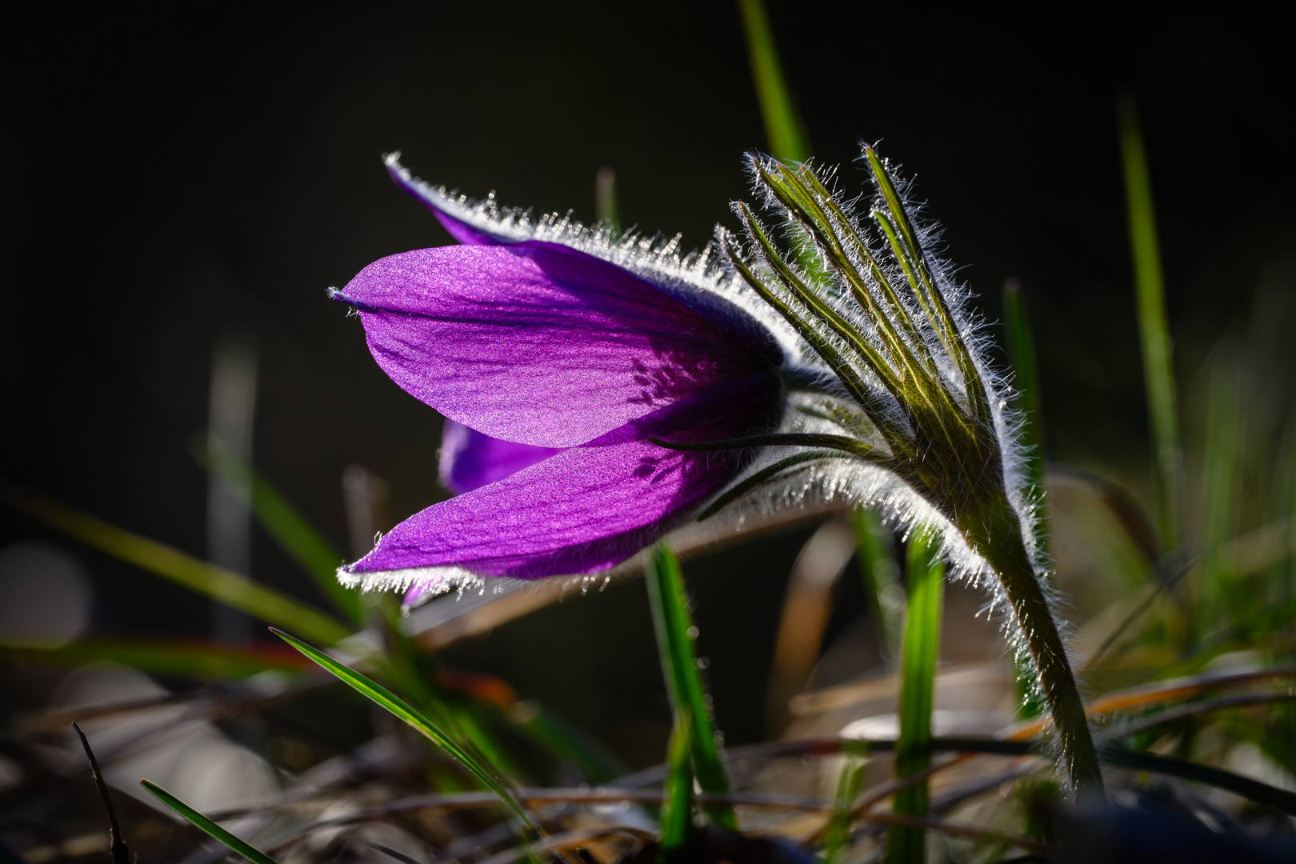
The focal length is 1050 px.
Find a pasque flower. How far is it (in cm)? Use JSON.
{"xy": [702, 397], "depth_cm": 8.7}
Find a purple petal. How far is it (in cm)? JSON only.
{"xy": [538, 338], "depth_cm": 8.3}
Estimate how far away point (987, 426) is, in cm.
8.3
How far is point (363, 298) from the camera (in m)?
0.081
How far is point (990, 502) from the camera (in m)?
0.083
